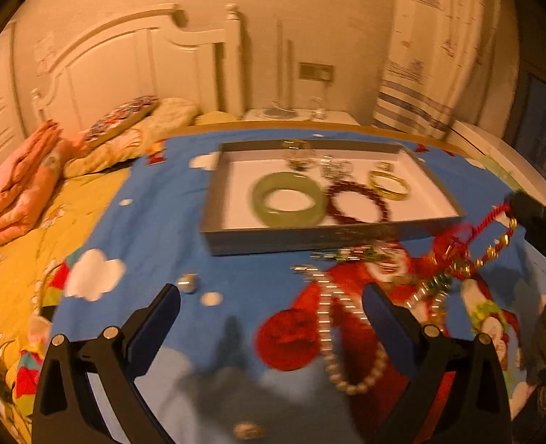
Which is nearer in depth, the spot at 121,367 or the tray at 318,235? The spot at 121,367
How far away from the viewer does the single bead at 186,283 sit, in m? ~0.162 meters
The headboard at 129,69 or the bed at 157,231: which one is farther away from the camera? The headboard
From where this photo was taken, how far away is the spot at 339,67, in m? ~0.851 meters
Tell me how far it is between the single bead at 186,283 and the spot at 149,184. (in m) ~0.176 meters
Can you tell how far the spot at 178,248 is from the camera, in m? ~0.198 meters
